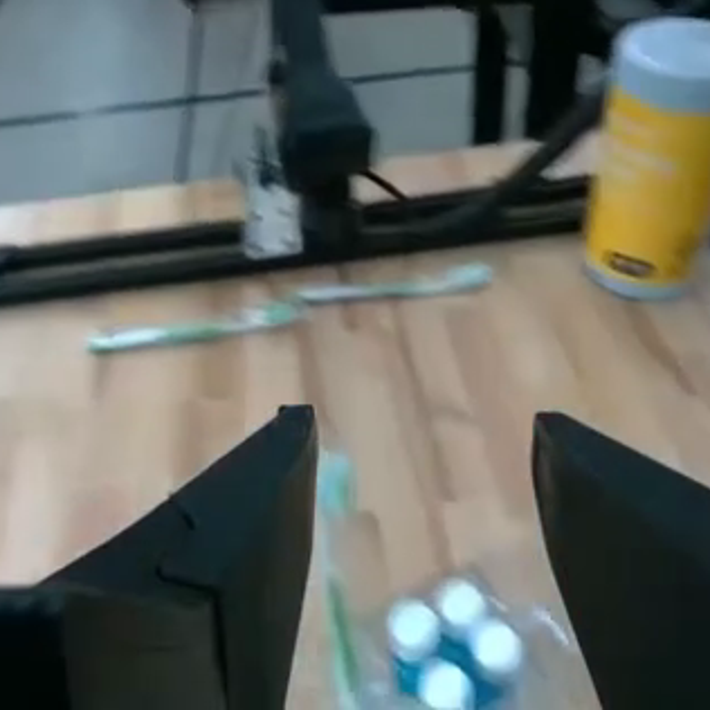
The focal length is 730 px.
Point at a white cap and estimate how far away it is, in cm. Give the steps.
Pixel: (410, 616)
Edge pixels: (413, 601), (413, 657)
Apparent size = 657 - 601 = 56 px
Real size: about 2.5 cm
Depth = focal length * real size / apparent size = 730 * 2.5 / 56 = 32.6 cm
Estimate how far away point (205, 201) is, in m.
0.80
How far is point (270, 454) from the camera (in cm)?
8.9
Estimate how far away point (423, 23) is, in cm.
325.6
